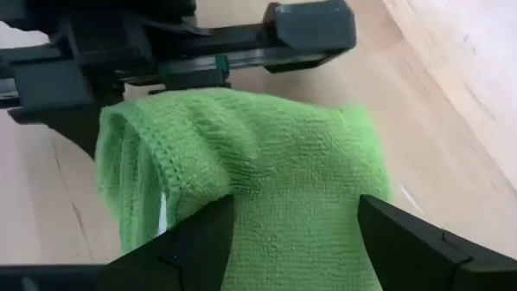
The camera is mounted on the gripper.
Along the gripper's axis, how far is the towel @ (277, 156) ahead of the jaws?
0.5 centimetres
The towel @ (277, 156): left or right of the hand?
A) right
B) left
B
